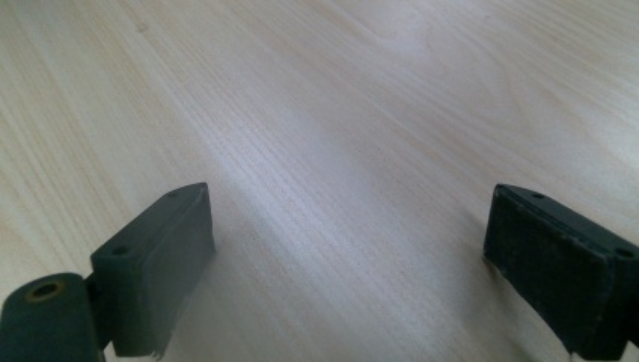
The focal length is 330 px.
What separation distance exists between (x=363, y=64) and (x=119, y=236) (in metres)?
0.11

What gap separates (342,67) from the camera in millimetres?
138

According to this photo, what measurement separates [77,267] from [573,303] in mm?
128

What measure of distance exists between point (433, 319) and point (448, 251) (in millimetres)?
21

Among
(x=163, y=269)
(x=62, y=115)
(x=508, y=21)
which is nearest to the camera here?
(x=163, y=269)

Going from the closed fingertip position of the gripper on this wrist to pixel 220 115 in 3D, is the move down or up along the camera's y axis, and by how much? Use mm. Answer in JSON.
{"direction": "up", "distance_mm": 32}

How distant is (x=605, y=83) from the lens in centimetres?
13.3

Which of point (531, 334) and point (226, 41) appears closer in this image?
point (531, 334)

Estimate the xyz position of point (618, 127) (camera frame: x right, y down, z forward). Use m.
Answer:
(0.112, -0.020, 0.122)

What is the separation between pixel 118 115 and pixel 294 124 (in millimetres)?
69

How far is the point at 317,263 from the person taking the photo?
10.0 centimetres

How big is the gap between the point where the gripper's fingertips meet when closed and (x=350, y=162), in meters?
0.01

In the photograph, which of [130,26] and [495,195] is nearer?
[495,195]

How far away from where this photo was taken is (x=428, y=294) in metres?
0.10

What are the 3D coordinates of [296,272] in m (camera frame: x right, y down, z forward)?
(-0.007, 0.027, 0.098)

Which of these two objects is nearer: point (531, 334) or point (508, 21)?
point (531, 334)

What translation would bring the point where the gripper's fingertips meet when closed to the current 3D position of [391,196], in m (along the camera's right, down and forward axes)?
(0.015, -0.001, -0.003)

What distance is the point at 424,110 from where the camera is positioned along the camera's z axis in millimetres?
127

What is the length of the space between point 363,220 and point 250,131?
0.05 m

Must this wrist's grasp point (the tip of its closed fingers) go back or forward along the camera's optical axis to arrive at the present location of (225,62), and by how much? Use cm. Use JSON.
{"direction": "forward", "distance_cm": 2.8}

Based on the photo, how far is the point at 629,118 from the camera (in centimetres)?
12.4

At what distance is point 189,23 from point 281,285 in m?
0.13

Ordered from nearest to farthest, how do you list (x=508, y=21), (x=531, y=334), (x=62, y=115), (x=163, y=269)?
(x=163, y=269), (x=531, y=334), (x=62, y=115), (x=508, y=21)

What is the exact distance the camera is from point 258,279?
0.10m

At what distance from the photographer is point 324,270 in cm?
9.8

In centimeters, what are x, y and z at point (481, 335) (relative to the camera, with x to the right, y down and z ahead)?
(4.5, 4.3, 8.9)

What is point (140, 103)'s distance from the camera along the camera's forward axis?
0.426 feet
